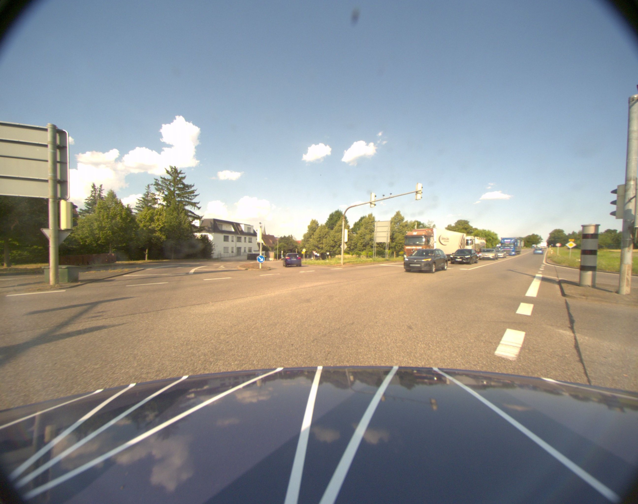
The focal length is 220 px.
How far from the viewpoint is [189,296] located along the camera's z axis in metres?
8.08

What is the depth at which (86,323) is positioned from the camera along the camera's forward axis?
511cm

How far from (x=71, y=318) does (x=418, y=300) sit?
966 cm

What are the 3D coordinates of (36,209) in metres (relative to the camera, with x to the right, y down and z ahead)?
(-20.55, -3.27, 16.24)

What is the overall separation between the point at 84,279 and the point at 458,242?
122 ft

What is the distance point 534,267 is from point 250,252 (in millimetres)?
61734

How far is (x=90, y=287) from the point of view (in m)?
9.62

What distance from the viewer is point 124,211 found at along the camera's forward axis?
25248 millimetres

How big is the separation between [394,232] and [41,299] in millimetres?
43758

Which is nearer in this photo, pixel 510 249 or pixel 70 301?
pixel 70 301

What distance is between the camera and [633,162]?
22.5 ft

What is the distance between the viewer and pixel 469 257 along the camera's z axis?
74.9 ft

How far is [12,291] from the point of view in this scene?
8.59 metres

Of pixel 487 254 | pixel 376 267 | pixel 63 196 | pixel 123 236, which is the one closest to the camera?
pixel 63 196

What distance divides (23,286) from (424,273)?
828 inches

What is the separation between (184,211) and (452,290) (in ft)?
136

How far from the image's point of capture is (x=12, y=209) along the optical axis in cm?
1392

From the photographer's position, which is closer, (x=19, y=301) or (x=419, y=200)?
(x=19, y=301)

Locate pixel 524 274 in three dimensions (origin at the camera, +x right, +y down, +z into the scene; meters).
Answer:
(13.70, 1.34, 15.06)

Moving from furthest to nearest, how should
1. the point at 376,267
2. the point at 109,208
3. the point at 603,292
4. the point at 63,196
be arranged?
the point at 109,208
the point at 376,267
the point at 63,196
the point at 603,292

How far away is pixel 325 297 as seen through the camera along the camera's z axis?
8.01 meters

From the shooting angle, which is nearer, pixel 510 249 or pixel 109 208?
pixel 109 208

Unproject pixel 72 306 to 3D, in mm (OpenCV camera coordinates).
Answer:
(-7314, 1531, 6628)
